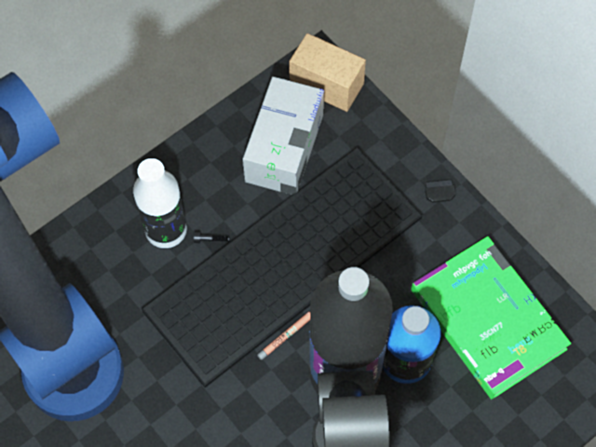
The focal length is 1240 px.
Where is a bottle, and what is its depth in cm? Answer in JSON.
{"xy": [348, 324], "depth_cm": 128.4}
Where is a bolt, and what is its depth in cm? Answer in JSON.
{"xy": [209, 237], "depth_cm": 159.6}
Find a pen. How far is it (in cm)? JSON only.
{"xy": [284, 336], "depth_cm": 154.5}
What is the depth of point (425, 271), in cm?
158.8
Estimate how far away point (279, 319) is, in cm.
154.8
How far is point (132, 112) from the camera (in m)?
2.71
